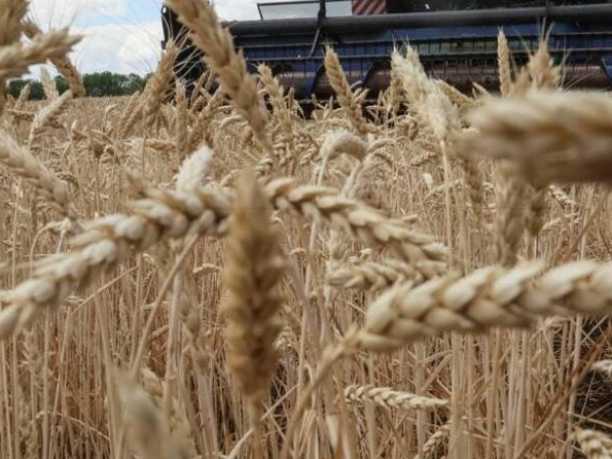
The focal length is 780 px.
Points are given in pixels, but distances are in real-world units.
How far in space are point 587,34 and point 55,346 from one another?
7164mm

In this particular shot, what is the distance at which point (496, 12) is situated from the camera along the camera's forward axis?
8569 mm

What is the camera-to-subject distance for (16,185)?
259 cm

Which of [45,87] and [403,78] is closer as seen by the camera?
[403,78]

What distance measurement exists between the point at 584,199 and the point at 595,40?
6183mm

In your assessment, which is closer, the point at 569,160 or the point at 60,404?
the point at 569,160

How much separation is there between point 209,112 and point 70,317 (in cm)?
68

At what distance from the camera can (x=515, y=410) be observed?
137 centimetres

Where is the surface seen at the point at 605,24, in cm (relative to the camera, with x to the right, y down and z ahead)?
(349, -239, 898)

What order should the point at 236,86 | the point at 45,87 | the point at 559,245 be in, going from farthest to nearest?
the point at 45,87 > the point at 559,245 > the point at 236,86

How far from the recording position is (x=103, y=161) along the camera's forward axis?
11.3 ft

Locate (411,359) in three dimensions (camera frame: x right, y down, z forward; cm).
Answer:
(29, 36, 217)

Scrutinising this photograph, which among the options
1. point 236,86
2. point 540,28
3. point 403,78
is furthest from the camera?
point 540,28

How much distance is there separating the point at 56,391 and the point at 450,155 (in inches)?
55.2

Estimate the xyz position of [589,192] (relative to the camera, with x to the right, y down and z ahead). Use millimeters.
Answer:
(1162, -150, 3180)

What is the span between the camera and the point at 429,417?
2.19 metres

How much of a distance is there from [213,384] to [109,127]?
116 centimetres

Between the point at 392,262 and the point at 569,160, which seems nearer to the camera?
the point at 569,160

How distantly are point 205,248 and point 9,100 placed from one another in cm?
91

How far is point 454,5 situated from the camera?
10275mm

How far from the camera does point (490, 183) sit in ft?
8.41

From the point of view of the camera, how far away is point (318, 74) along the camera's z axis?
29.6 ft

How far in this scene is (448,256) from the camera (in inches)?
33.1
